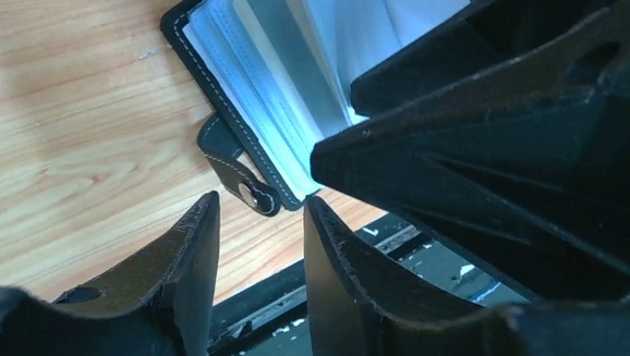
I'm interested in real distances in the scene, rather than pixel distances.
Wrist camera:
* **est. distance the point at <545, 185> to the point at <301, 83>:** 4 inches
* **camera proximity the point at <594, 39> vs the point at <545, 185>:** the point at <594, 39>
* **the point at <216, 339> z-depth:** 9 inches
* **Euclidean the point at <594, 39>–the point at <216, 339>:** 8 inches
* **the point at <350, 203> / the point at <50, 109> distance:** 6 inches
